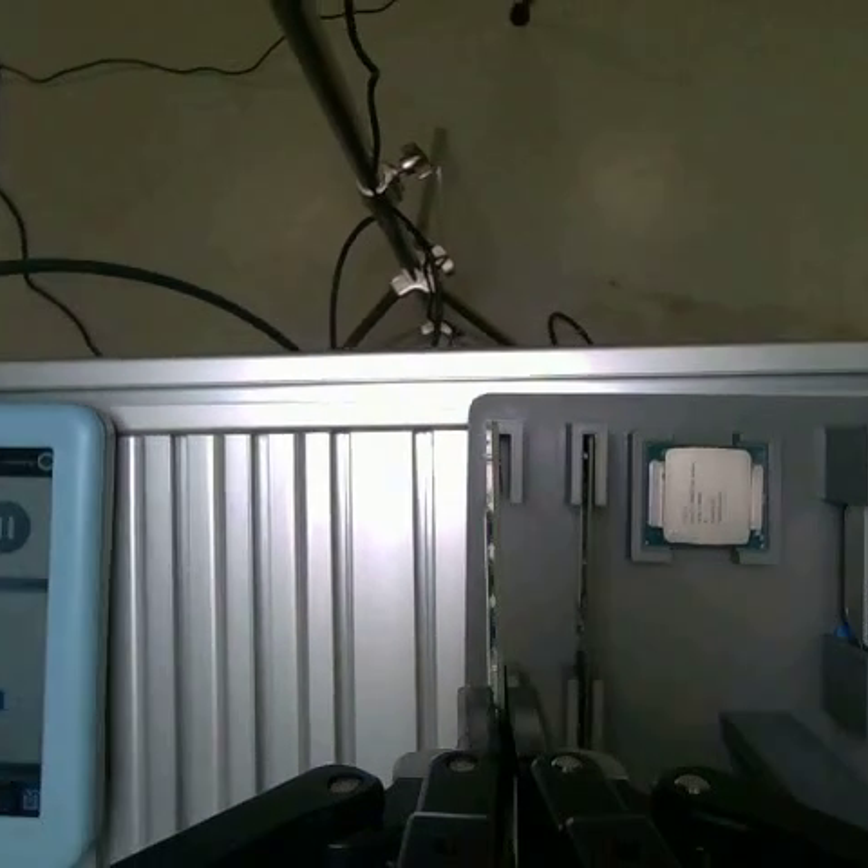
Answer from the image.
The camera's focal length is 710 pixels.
How wide is the square processor socket at (706, 489), so I know how far to open the claw?
50 mm
For this image, determine the depth of the square processor socket at (706, 489).
310 mm
